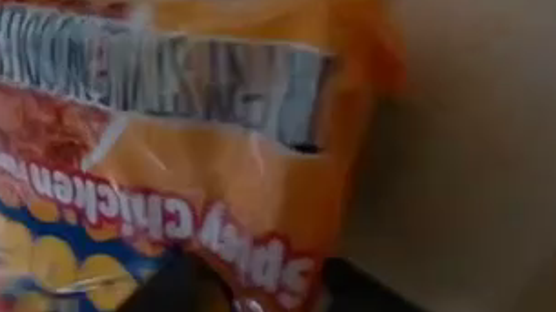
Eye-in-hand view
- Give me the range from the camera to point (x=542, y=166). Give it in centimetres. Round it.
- 8 cm
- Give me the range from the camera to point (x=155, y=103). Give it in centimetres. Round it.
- 9 cm
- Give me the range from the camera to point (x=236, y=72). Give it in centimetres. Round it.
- 8 cm
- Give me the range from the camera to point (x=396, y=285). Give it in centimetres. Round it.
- 10 cm
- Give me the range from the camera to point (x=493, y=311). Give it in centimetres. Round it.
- 9 cm
